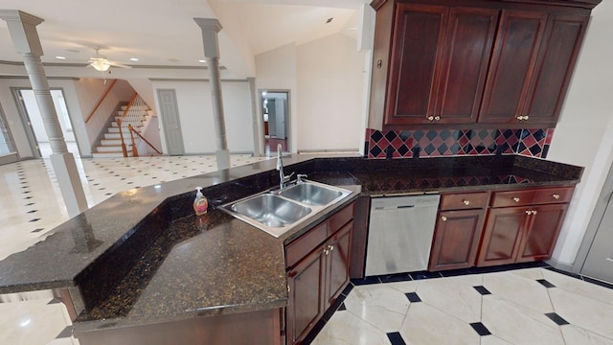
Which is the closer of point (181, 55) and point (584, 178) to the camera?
point (584, 178)

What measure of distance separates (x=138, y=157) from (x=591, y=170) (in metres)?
9.34

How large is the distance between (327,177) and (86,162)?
786 cm

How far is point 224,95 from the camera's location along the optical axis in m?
7.01

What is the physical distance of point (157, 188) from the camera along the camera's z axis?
1530 mm

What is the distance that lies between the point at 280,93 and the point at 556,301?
6295mm

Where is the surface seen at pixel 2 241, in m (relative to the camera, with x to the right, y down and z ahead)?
(-3.69, 0.83, 2.89)

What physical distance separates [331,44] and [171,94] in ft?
15.8

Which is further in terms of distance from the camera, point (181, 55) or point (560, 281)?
point (181, 55)

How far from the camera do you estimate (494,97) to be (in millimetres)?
2055

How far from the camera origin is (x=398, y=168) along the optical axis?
249 centimetres

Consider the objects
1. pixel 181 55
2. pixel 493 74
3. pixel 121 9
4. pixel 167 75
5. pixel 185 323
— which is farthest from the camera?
pixel 167 75

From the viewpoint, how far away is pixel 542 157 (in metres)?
2.41

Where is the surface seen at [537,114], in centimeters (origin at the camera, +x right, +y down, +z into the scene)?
(209, -52, 215)

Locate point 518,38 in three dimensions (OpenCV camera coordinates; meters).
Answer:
(1.72, -1.09, 1.94)

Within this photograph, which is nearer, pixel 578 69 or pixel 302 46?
pixel 578 69

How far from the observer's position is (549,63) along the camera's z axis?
203cm

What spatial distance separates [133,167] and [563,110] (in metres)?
8.03

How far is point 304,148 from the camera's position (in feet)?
24.0

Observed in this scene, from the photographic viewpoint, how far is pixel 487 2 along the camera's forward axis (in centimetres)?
183

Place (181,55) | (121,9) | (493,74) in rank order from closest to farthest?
(493,74) → (121,9) → (181,55)

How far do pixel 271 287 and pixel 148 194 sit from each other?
1018 millimetres

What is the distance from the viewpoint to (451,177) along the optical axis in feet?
7.32
